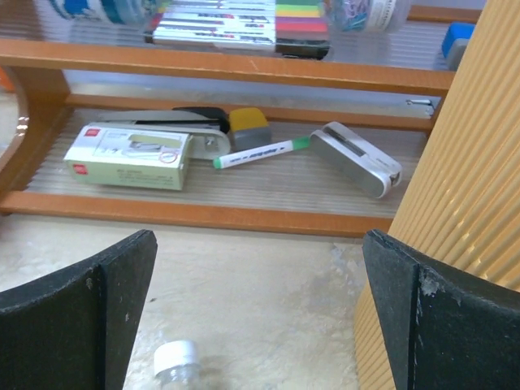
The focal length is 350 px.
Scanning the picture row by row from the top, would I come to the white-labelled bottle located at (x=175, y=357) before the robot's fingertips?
no
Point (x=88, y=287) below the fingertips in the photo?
yes
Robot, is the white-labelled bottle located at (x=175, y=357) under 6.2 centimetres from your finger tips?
no
